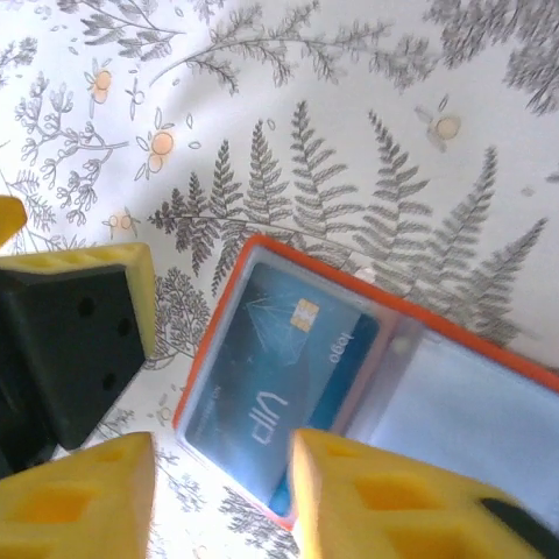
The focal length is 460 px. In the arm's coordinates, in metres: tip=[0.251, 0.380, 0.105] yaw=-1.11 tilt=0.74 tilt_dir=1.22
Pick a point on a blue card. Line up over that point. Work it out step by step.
Blue card: pixel (297, 344)
Where the gripper would land: (345, 389)
Gap right in the picture: about -0.018 m
Gap up in the picture: about 0.016 m
Picture right, in the arm's axes = (cos(yaw), sin(yaw)) = (cos(-1.11), sin(-1.11)) = (0.445, -0.896)
Picture up, in the arm's axes = (-sin(yaw), cos(yaw)) = (0.896, 0.445)
Move = gap right * picture right + gap up * picture up = -0.018 * (0.445, -0.896) + 0.016 * (0.896, 0.445) = (0.006, 0.023) m
Goal = tip + move = (0.251, 0.380) + (0.006, 0.023) = (0.257, 0.403) m
Length of the move = sqrt(0.006^2 + 0.023^2) = 0.024 m
Lined up already (within 0.02 m)? 0.024 >= 0.02, so no
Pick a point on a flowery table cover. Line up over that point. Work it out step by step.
Flowery table cover: pixel (403, 140)
Where the gripper would land: (345, 389)
Gap right in the picture: about 0.022 m
Gap up in the picture: about 0.090 m
Picture right, in the arm's axes = (cos(yaw), sin(yaw)) = (cos(-1.11), sin(-1.11)) = (0.445, -0.896)
Picture up, in the arm's axes = (-sin(yaw), cos(yaw)) = (0.896, 0.445)
Move = gap right * picture right + gap up * picture up = 0.022 * (0.445, -0.896) + 0.090 * (0.896, 0.445) = (0.090, 0.020) m
Goal = tip + move = (0.251, 0.380) + (0.090, 0.020) = (0.341, 0.400) m
Length of the move = sqrt(0.090^2 + 0.020^2) = 0.092 m
Lined up already (within 0.02 m)? 0.092 >= 0.02, so no
